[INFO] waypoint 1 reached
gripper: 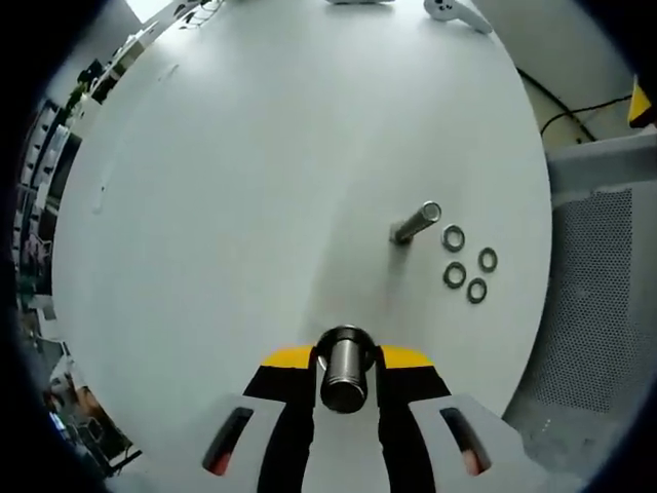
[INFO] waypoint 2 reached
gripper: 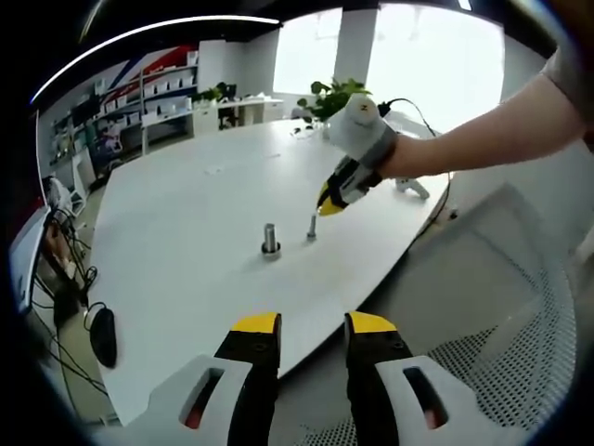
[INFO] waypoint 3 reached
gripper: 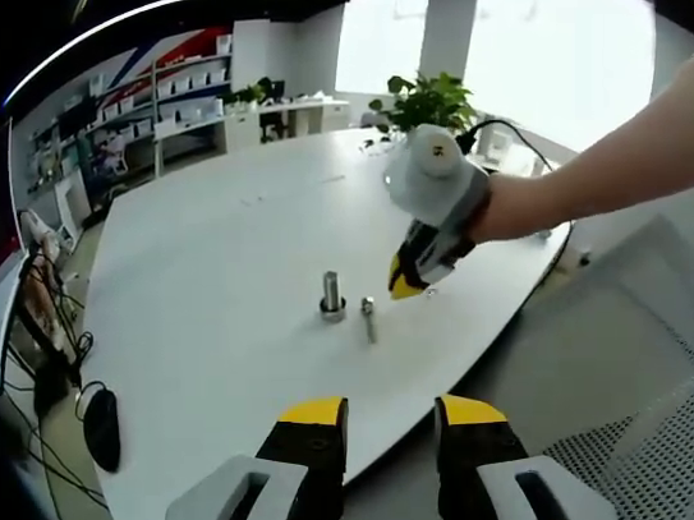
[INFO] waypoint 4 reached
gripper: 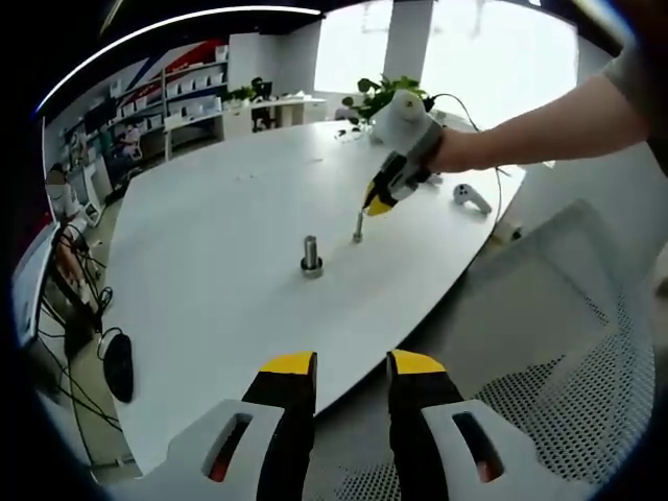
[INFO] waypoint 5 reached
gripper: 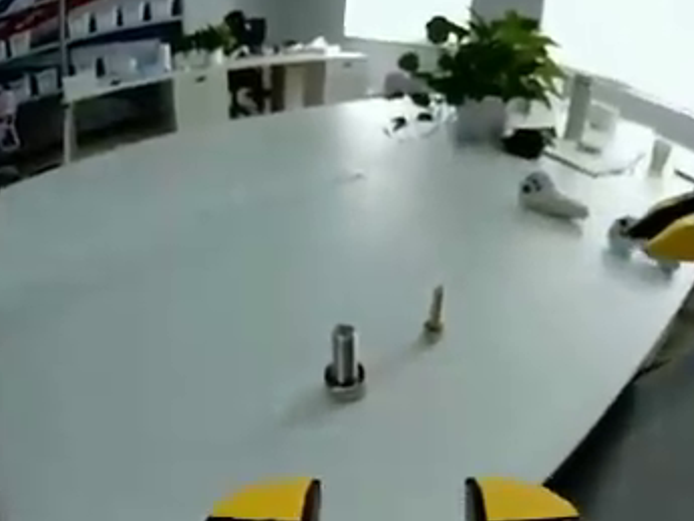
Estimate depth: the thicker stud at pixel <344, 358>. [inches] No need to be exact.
13 inches.
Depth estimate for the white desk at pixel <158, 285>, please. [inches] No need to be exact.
Its depth is about 20 inches.
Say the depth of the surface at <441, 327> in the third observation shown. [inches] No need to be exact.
Close to 13 inches.
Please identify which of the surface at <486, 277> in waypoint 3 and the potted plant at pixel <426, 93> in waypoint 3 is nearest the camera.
That would be the surface at <486, 277> in waypoint 3.
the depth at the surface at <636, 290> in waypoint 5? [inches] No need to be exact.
The surface at <636, 290> in waypoint 5 sits about 19 inches away.
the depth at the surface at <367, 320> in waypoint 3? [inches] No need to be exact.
Around 14 inches.
